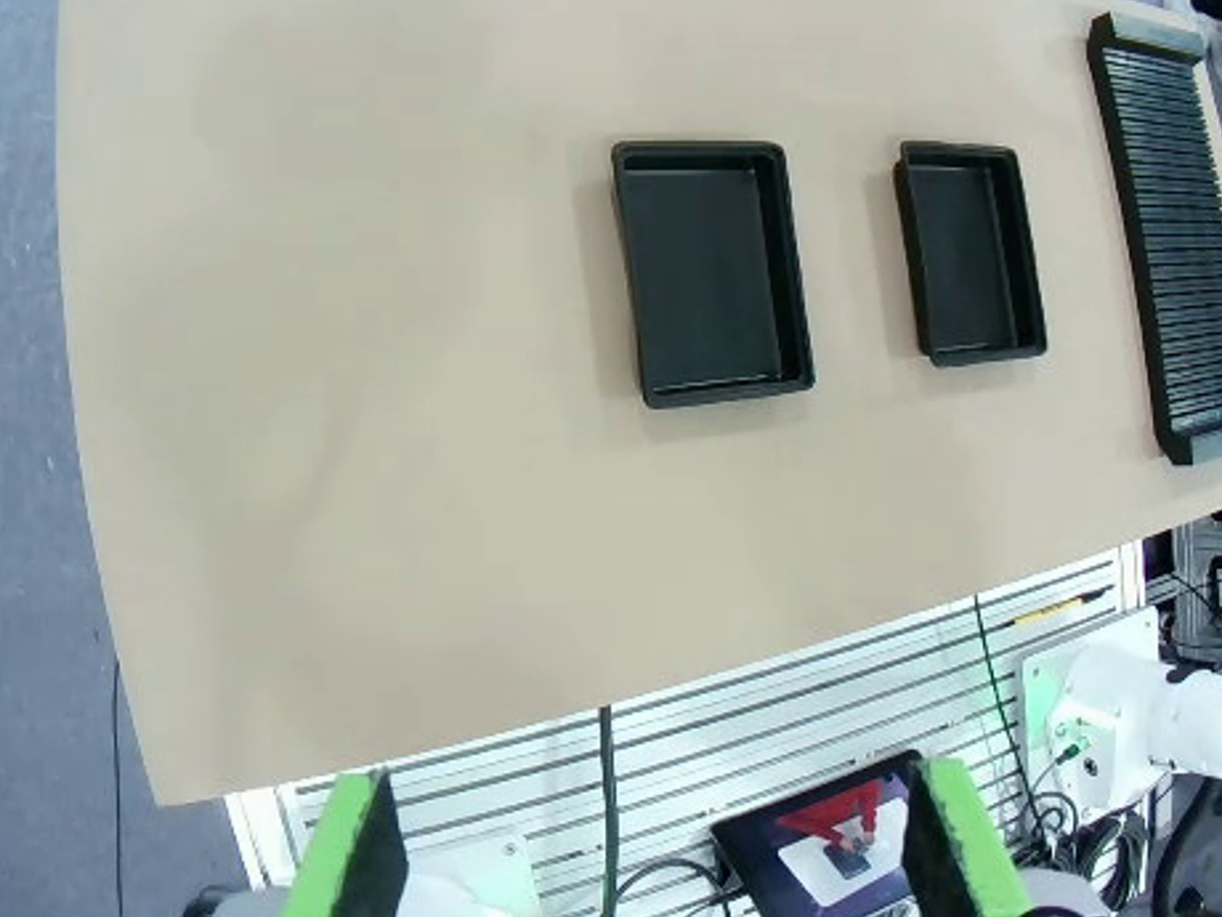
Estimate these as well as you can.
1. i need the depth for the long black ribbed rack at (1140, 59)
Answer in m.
0.878 metres
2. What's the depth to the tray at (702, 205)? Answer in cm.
69.5 centimetres
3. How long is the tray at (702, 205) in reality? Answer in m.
0.190 metres
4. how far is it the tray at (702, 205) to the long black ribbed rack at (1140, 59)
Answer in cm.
58.6 centimetres
